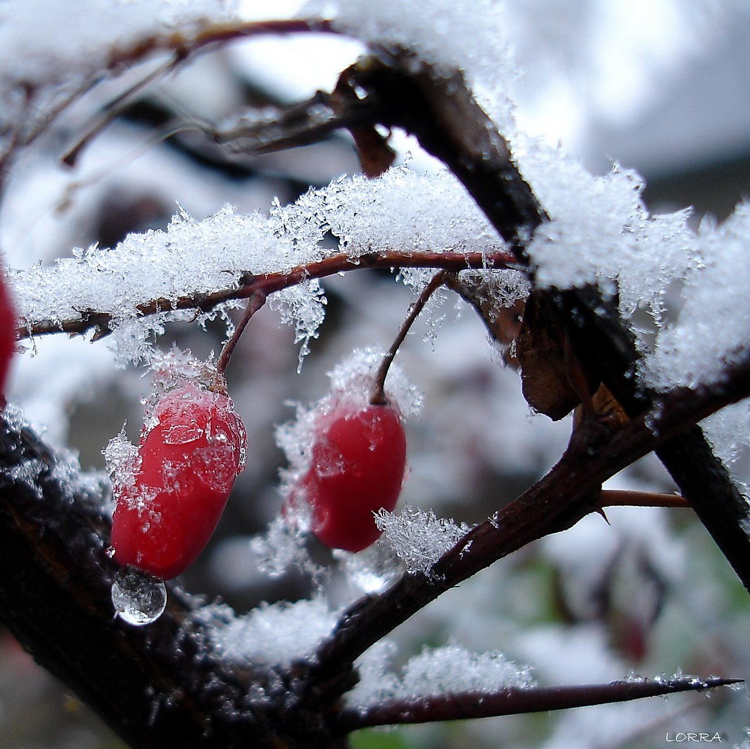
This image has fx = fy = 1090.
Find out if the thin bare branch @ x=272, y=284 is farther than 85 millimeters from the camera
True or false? false
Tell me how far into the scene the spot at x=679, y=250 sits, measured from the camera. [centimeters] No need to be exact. about 5 centimeters
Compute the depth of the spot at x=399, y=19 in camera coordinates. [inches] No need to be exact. about 2 inches
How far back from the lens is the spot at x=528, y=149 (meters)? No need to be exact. about 0.05 meters
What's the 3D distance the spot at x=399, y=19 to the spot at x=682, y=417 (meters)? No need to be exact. about 0.02 meters
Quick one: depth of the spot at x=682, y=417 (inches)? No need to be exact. about 2 inches
